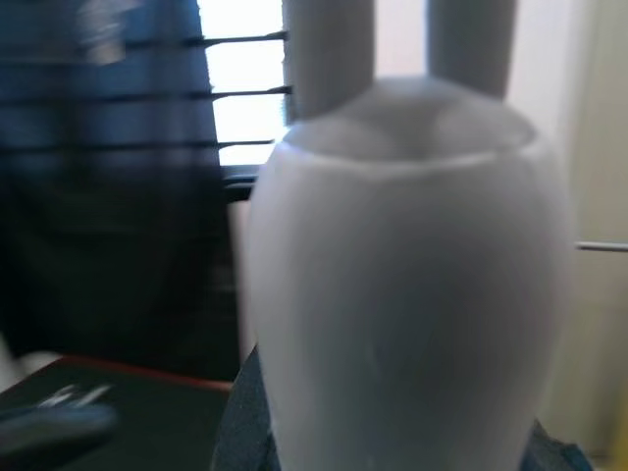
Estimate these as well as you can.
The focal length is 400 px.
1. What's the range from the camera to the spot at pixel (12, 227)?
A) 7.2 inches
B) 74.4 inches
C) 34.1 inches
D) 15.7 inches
C
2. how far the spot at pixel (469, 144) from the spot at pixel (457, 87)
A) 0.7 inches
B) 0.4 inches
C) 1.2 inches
C
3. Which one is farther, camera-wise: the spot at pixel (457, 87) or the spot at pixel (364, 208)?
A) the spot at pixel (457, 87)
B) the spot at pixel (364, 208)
A
